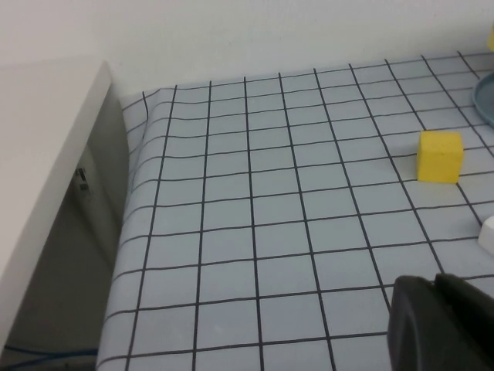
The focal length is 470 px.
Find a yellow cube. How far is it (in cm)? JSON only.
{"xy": [439, 155], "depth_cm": 45.0}
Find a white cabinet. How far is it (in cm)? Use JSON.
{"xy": [38, 178], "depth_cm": 46.4}
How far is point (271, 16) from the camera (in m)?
0.647
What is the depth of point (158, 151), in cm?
57.2
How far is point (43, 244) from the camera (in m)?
0.436
